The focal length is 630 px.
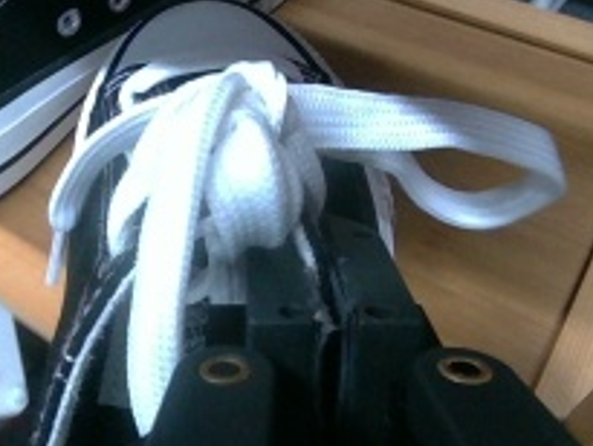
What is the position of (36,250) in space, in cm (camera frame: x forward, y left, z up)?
(19.5, 8.4, -0.9)

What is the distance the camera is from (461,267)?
19.9cm

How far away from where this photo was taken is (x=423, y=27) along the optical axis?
0.904 feet

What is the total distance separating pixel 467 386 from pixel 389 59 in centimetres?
21.2

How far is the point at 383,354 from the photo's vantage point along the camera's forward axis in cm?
7.9

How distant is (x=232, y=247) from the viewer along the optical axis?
0.312ft

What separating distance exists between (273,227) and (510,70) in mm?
196

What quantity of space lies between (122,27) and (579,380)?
18.2 centimetres

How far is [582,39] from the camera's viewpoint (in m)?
0.268

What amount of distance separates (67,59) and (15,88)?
0.069ft

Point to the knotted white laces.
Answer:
(241, 169)

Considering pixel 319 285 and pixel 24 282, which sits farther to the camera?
pixel 24 282

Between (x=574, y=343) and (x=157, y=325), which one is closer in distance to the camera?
(x=157, y=325)

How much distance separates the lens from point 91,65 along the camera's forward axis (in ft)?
0.706

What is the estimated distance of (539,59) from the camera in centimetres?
26.3

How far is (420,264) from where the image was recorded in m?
0.199

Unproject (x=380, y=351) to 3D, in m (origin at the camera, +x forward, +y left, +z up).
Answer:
(0.079, -0.010, -0.016)
